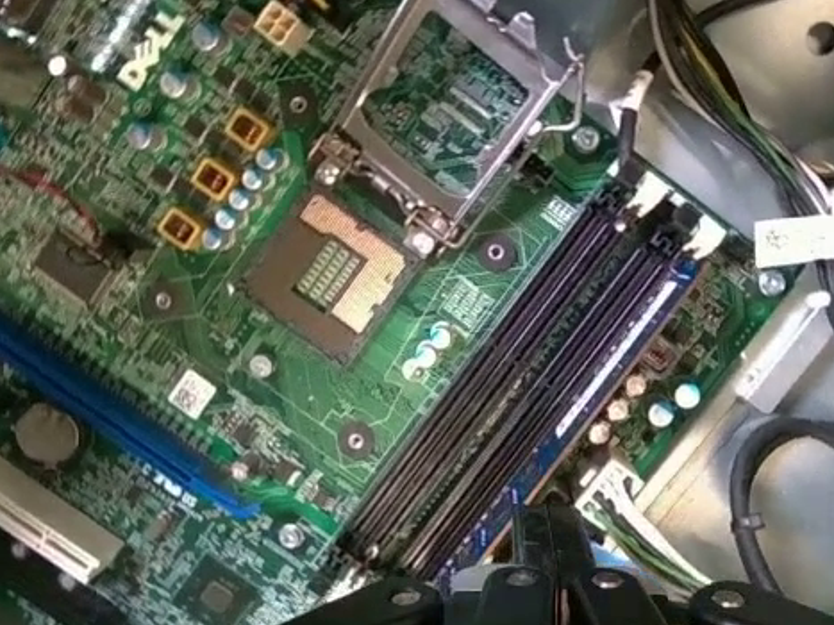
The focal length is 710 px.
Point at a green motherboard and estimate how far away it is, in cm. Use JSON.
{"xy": [133, 227], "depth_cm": 22.1}
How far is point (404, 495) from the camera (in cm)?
22.4
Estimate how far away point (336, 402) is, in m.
0.226
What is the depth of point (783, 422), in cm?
23.2
